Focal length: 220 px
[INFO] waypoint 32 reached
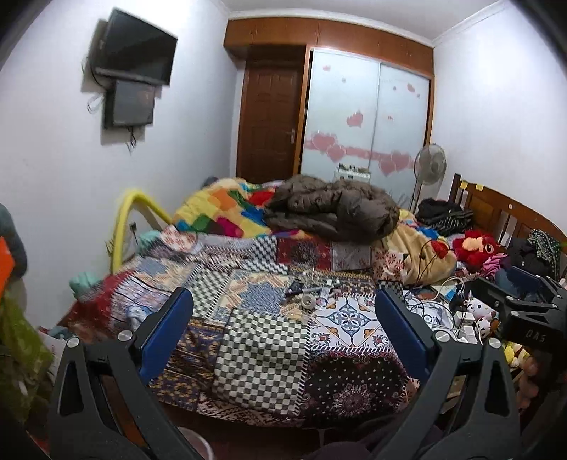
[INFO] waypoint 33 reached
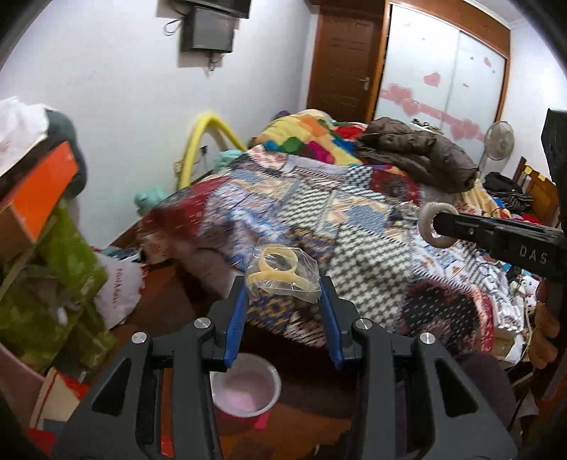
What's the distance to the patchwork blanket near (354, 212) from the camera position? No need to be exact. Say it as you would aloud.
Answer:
Fifty-eight centimetres.
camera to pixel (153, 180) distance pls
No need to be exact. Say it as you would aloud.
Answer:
One hundred four centimetres.
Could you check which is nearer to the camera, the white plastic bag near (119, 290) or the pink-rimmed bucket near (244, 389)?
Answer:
The pink-rimmed bucket.
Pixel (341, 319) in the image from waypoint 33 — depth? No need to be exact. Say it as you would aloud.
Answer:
Eight centimetres.
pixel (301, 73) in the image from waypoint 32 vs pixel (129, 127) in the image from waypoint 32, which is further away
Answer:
Pixel (301, 73) in the image from waypoint 32.
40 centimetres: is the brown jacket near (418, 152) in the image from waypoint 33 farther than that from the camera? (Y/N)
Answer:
Y.
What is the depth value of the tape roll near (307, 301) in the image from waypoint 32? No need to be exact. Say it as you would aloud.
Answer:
Fifty-four centimetres.
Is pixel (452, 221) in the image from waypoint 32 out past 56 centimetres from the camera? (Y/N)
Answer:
Y.
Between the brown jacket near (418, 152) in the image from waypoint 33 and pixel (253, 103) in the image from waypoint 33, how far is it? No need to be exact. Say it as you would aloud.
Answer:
One hundred fifty-three centimetres.
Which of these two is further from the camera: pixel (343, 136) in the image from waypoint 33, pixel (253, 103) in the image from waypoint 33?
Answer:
Pixel (253, 103) in the image from waypoint 33.
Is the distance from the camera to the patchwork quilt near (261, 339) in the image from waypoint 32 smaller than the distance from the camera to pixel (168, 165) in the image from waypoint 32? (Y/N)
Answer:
Y.
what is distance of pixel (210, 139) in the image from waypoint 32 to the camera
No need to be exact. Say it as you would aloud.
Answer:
Two hundred twenty-seven centimetres.
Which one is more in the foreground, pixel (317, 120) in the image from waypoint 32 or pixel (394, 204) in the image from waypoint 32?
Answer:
Pixel (394, 204) in the image from waypoint 32.
